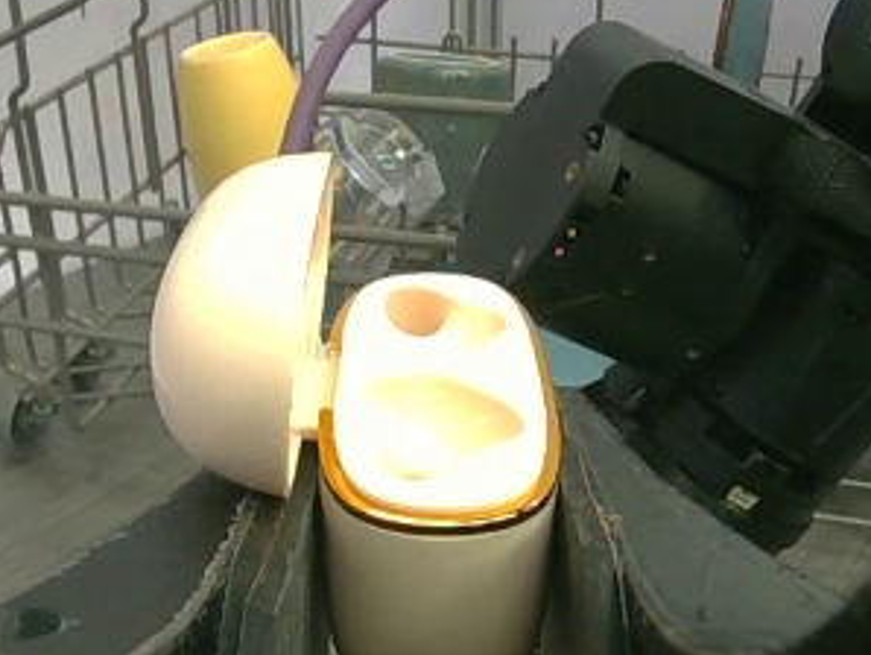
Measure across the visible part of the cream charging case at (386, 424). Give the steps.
True span ≈ 5.0 cm
Edges: (217, 194), (537, 630)
Apparent span = √((537 - 217)² + (630 - 194)²) = 541 px
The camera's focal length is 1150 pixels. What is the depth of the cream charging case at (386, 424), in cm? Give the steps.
Distance from the camera = focal length × true span / apparent span = 1150 × 5.0 / 541 = 10.6 cm
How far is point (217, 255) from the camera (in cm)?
9.8
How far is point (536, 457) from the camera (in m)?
0.10
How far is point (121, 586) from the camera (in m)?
0.08
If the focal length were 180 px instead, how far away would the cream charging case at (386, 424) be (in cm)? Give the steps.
Distance from the camera = focal length × true span / apparent span = 180 × 5.0 / 541 = 1.7 cm
